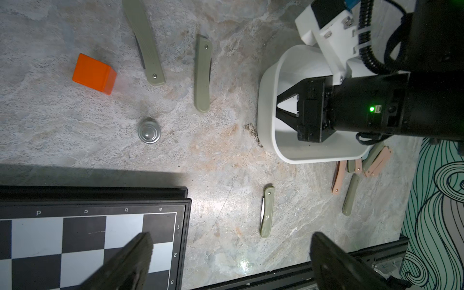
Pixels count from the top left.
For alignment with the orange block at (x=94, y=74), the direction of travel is left.
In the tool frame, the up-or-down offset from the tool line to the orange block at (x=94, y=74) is 0.076 meters up.
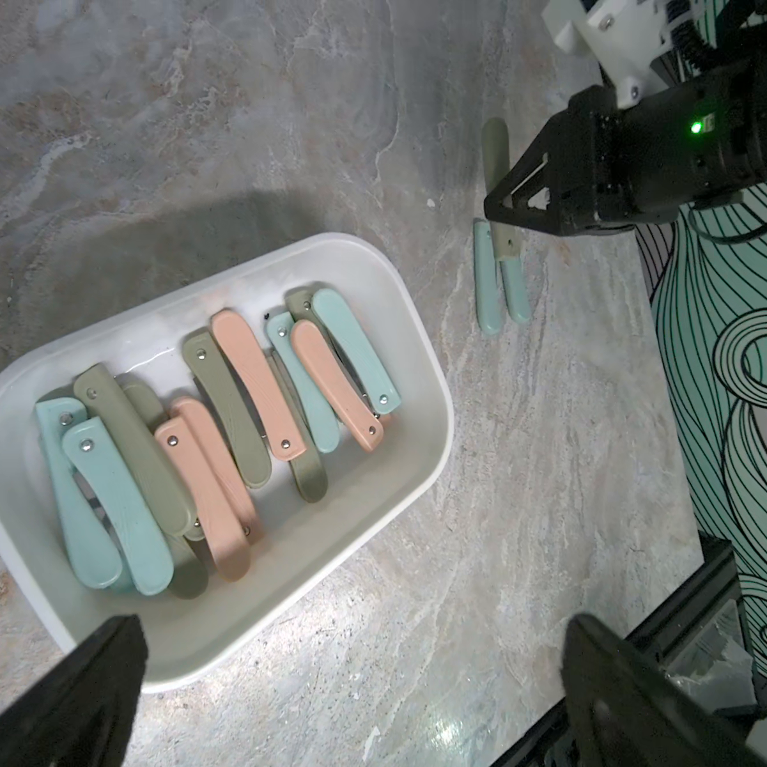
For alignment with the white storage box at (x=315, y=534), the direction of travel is left.
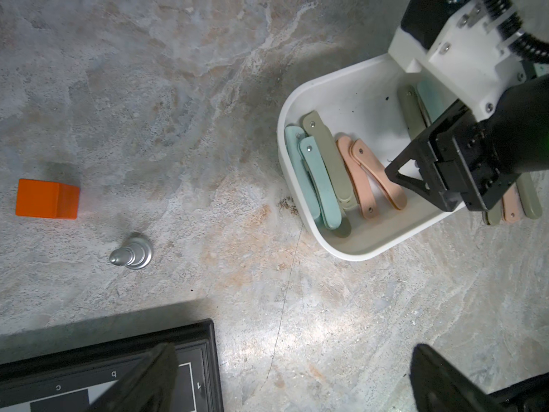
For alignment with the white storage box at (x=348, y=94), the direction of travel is right.
